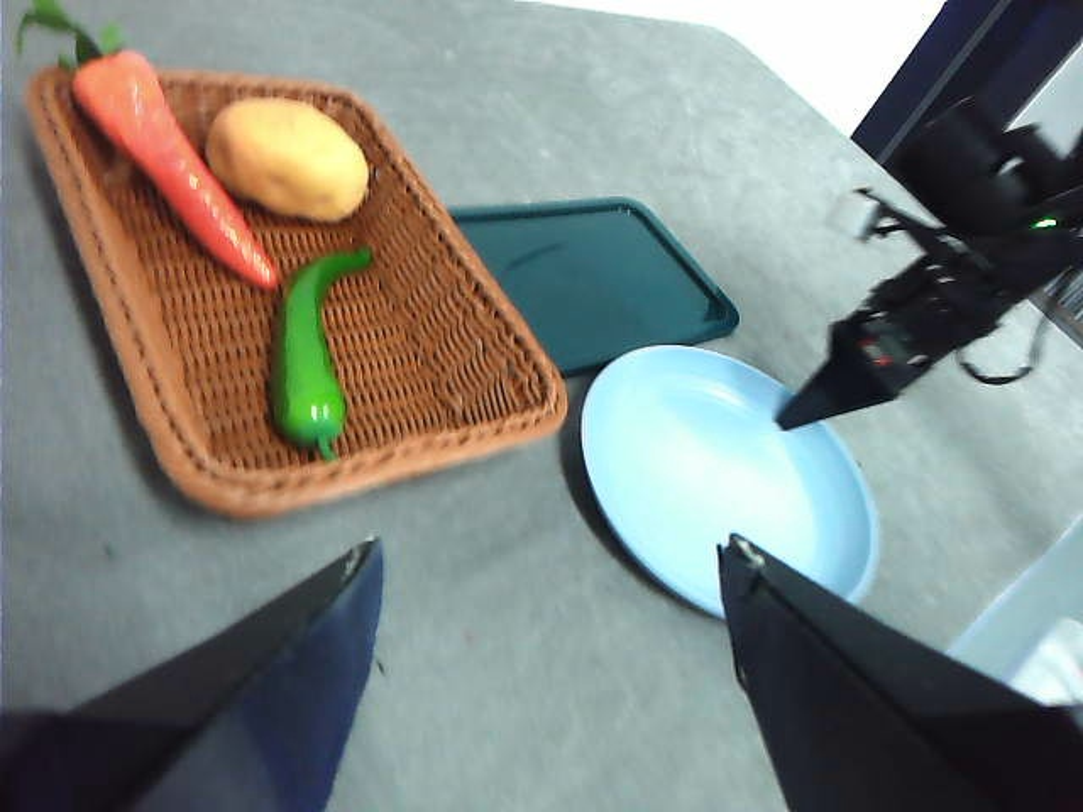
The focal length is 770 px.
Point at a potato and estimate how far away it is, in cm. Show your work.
Location: (290, 156)
Edges: (266, 209), (312, 105)
Size in the image = √((312 − 266)² + (209 − 105)²) = 114 px
True size ≈ 6.7 cm
Depth = focal length × true size ÷ size in the image = 770 × 6.7 ÷ 114 = 45.3 cm
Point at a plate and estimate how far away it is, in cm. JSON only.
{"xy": [711, 466], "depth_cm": 50.9}
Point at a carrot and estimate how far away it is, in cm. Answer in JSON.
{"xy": [178, 142], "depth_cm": 40.4}
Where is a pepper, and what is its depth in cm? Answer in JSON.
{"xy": [307, 356], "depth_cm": 37.7}
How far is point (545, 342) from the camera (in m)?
0.52
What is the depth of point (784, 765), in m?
0.11
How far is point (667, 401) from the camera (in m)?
0.53
